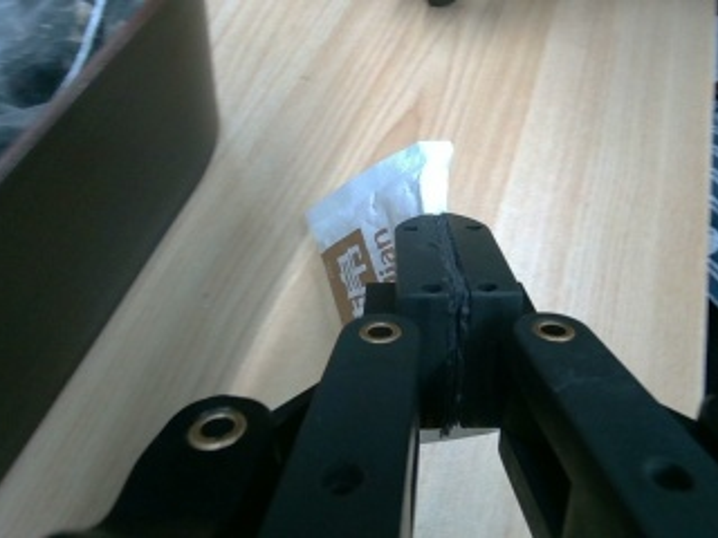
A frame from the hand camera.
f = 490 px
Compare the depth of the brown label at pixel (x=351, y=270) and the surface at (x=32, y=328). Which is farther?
the brown label at pixel (x=351, y=270)

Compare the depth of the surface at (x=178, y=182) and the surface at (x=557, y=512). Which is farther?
the surface at (x=178, y=182)

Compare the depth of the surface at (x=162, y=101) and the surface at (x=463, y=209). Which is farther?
the surface at (x=463, y=209)

